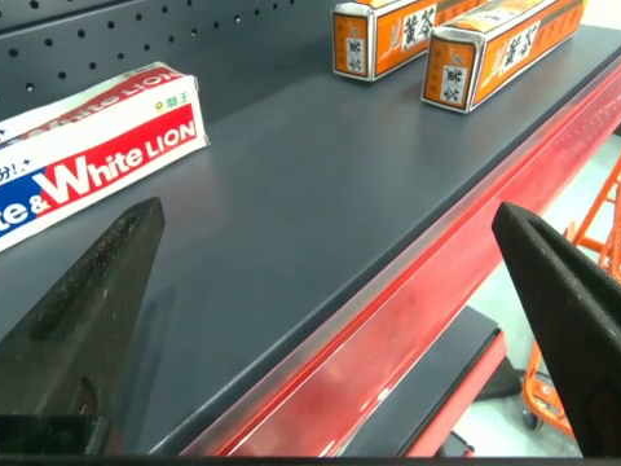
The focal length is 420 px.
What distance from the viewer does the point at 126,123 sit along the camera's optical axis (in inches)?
8.76

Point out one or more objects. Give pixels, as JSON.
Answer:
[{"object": "matching white box", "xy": [35, 168]}, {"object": "dark shelf", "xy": [308, 154]}]

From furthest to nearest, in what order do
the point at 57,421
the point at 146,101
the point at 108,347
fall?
the point at 146,101 > the point at 108,347 > the point at 57,421

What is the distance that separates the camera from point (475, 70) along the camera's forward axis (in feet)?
0.899

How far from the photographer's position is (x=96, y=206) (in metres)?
0.227

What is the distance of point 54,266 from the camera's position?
0.656 feet

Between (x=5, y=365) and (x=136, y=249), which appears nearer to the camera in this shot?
(x=5, y=365)

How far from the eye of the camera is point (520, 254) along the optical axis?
0.112 meters

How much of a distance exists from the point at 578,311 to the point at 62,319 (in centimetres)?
10.3

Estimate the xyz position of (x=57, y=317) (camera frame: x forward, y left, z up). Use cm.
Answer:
(8.0, 4.9, -1.6)

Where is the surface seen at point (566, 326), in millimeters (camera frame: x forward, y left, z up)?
(92, -55, -20)

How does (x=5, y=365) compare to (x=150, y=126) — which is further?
(x=150, y=126)

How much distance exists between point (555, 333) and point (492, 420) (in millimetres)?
1014

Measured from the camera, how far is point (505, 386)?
971 mm

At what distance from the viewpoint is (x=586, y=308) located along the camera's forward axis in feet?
0.282

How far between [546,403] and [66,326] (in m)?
1.059

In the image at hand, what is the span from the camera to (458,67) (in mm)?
278
